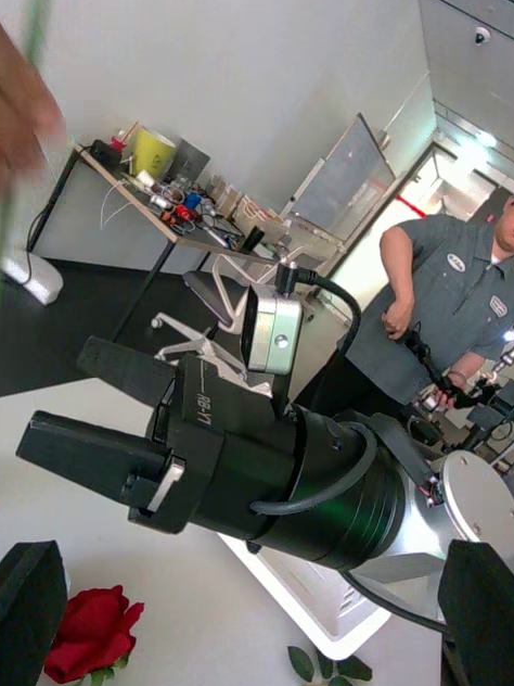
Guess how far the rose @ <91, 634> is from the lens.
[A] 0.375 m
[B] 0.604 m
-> A
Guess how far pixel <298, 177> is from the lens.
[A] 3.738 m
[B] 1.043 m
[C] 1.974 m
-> A
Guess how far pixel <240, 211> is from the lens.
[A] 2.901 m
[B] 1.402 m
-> A
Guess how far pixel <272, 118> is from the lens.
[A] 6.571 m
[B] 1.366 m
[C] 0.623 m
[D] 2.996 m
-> D
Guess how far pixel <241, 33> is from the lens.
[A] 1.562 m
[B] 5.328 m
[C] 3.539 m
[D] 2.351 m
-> D
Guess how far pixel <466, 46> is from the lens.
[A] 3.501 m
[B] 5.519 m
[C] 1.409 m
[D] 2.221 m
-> A
